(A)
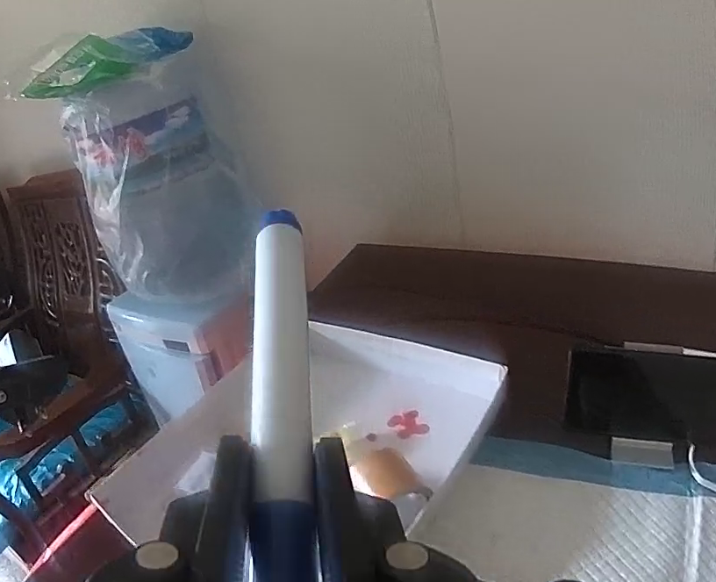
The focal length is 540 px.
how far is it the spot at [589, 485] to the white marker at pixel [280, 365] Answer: 35.0 cm.
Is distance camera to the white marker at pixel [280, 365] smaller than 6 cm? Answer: Nope.
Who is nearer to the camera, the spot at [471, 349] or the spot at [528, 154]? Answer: The spot at [471, 349].
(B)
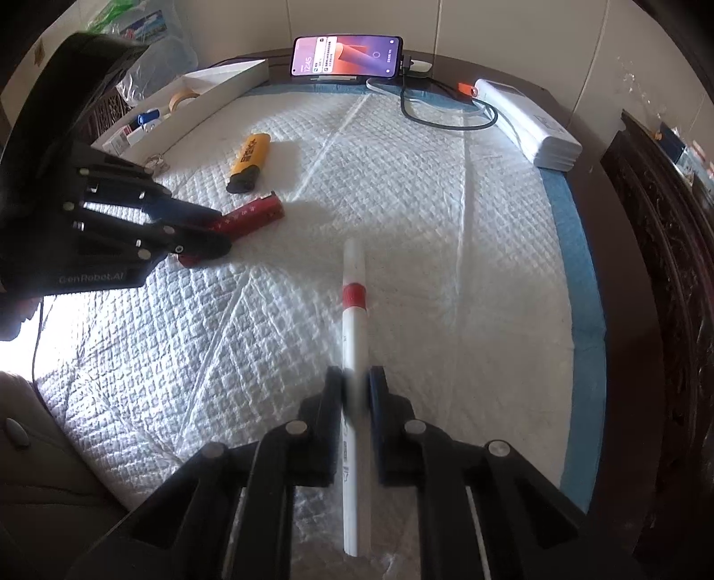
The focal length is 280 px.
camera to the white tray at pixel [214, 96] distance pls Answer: 25.8 cm.
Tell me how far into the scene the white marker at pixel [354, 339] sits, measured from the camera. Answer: 12.6 cm.
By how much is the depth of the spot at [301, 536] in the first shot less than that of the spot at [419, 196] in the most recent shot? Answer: 8.3 cm.
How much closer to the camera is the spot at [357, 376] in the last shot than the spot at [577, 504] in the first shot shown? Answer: 25.2 cm.
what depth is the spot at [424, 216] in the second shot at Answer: 17.2 cm.
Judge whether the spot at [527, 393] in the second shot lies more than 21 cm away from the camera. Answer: Nope.
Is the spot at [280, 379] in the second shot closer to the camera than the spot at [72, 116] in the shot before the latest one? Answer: Yep.
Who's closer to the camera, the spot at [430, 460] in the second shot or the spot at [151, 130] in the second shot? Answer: The spot at [430, 460] in the second shot.
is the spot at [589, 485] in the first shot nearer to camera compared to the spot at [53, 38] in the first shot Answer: Yep.
